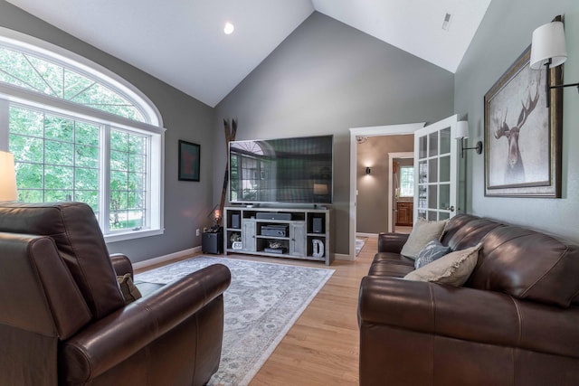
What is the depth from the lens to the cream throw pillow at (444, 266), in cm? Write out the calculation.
Edge pixels: (404, 279), (481, 243)
Actual size across the view: about 43.0 cm
Size in the image = sqrt((481 - 404)^2 + (279 - 243)^2) = 85 px
Focal length: about 270 px
Depth = focal length * actual size / size in the image = 270 * 43.0 / 85 = 136.6 cm
